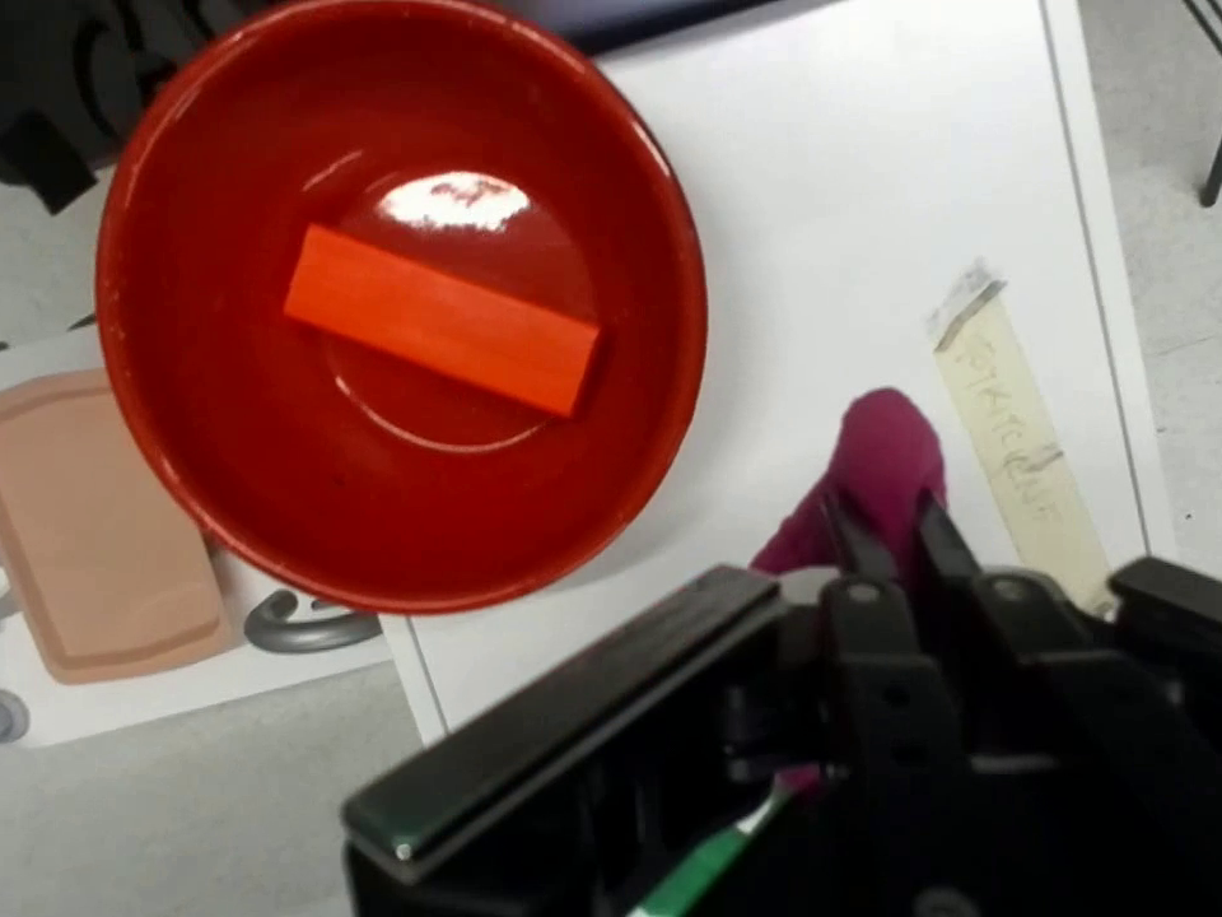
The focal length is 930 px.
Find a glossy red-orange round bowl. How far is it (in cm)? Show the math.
Location: (401, 122)
Endpoints: (97, 306), (704, 306)
Size in the image = 704 - 97 = 607 px
True size ~ 15.5 cm
Distance = focal length * true size / size in the image = 930 * 15.5 / 607 = 23.7 cm
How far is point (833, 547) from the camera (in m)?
0.161
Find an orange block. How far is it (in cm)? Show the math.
Location: (469, 333)
Endpoints: (296, 269), (584, 374)
Size in the image = sqrt((584 - 296)**2 + (374 - 269)**2) = 307 px
True size ~ 8.7 cm
Distance = focal length * true size / size in the image = 930 * 8.7 / 307 = 26.4 cm
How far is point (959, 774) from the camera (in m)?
0.086
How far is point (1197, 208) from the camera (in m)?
1.081
